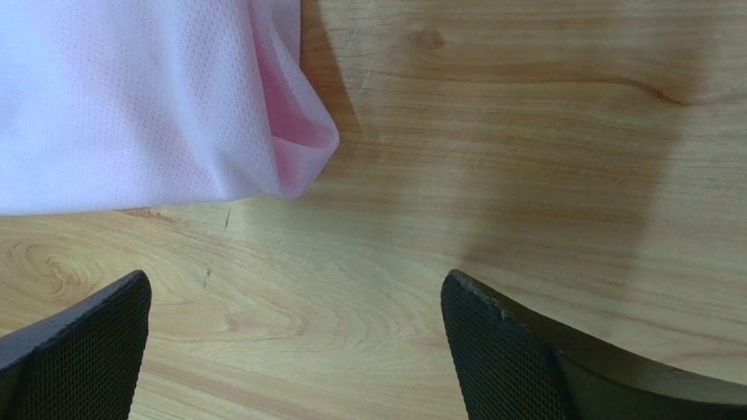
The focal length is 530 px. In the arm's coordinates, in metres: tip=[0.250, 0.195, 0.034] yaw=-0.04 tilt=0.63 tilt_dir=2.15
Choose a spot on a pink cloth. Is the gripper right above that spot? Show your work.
Pink cloth: at (39, 68)
Where the gripper would land: (328, 247)
Gap right in the picture ≈ -0.082 m
Gap up in the picture ≈ 0.056 m
Picture right, in the arm's axes = (cos(yaw), sin(yaw)) = (cos(-0.04), sin(-0.04)) = (0.999, -0.040)
Picture up, in the arm's axes = (-sin(yaw), cos(yaw)) = (0.040, 0.999)
Move = gap right · picture right + gap up · picture up = -0.082 · (0.999, -0.040) + 0.056 · (0.040, 0.999) = (-0.080, 0.059) m
New position = tip + move = (0.250, 0.195) + (-0.080, 0.059) = (0.170, 0.254) m
Length of the move = √((-0.080)² + 0.059²) = 0.099 m
Lined up (within 0.02 m)? 0.099 ≥ 0.02, so no
